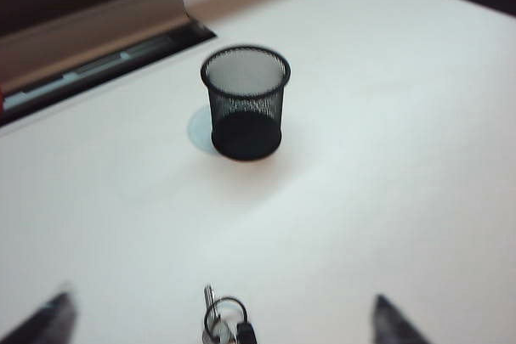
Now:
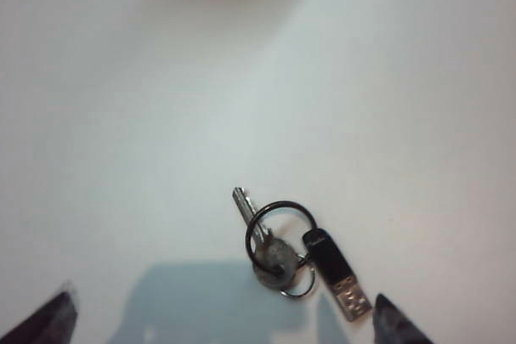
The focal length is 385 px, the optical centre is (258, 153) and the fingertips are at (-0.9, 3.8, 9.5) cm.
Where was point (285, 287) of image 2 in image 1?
out of view
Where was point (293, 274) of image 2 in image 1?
out of view
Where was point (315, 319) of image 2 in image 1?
out of view
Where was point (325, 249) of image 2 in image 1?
[247, 335]
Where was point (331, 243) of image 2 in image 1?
[252, 333]
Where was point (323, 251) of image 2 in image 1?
[246, 336]
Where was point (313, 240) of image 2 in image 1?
[242, 329]
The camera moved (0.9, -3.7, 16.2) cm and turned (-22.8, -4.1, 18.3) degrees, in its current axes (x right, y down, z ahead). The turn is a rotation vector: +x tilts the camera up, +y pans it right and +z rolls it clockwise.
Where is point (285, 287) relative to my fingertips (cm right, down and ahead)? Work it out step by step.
Match in image 1: out of view, so can't triangulate
Estimated depth ≈ 18.3 cm
Right of the camera = (x − centre x) × depth / focal length = (285 − 258) × 18.3 / 385 = 1.3 cm
Down from the camera = (y − centre y) × depth / focal length = (287 − 153) × 18.3 / 385 = 6.4 cm
Offset = (right, down, depth) − fingertips = (1.3, 6.4, 18.3) − (-0.9, 3.8, 9.5) = (2.2, 2.6, 8.8) cm
Would the fingertips close on that exact spot? no
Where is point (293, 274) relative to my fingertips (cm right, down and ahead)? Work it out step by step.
Match in image 1: out of view, so can't triangulate
Estimated depth ≈ 17.8 cm
Right of the camera = (x − centre x) × depth / focal length = (293 − 258) × 17.8 / 385 = 1.6 cm
Down from the camera = (y − centre y) × depth / focal length = (274 − 153) × 17.8 / 385 = 5.6 cm
Offset = (right, down, depth) − fingertips = (1.6, 5.6, 17.8) − (-0.9, 3.8, 9.5) = (2.5, 1.8, 8.3) cm
Would the fingertips close on that exact spot? no
